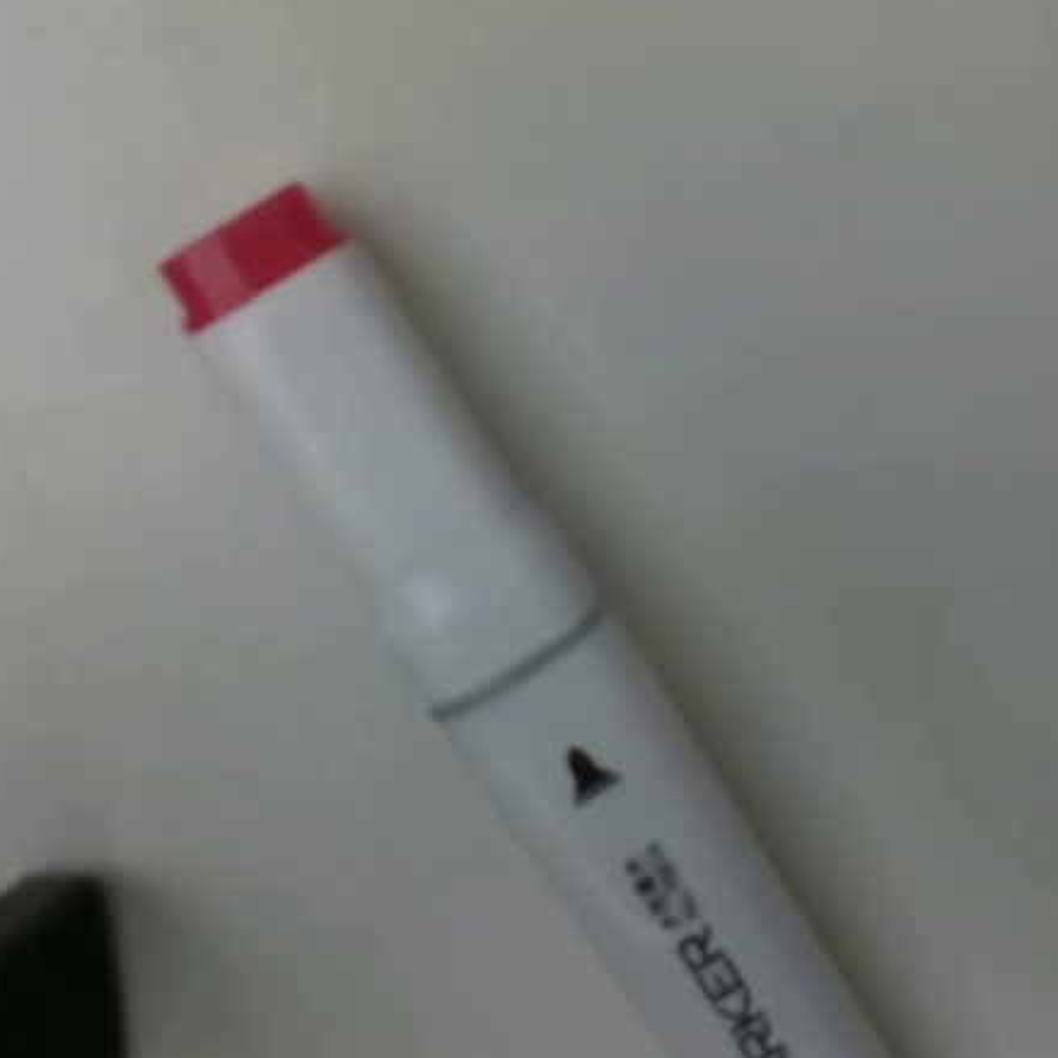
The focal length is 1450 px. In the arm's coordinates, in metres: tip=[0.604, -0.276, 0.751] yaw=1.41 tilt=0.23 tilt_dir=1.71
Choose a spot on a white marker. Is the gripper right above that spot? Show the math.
White marker: at (527, 689)
Spot straight below the gripper: (701, 953)
Offset right in the picture ≈ -0.014 m
Offset up in the picture ≈ 0.025 m
Picture right, in the arm's axes = (cos(yaw), sin(yaw)) = (cos(1.41), sin(1.41)) = (0.160, 0.987)
Picture up, in the arm's axes = (-sin(yaw), cos(yaw)) = (-0.987, 0.160)
Move = offset right · picture right + offset up · picture up = -0.014 · (0.160, 0.987) + 0.025 · (-0.987, 0.160) = (-0.027, -0.010) m
Goal = tip + move = (0.604, -0.276) + (-0.027, -0.010) = (0.577, -0.286) m
Distance to move = √((-0.027)² + (-0.010)²) = 0.029 m
Lined up (within 0.02 m)? 0.029 ≥ 0.02, so no
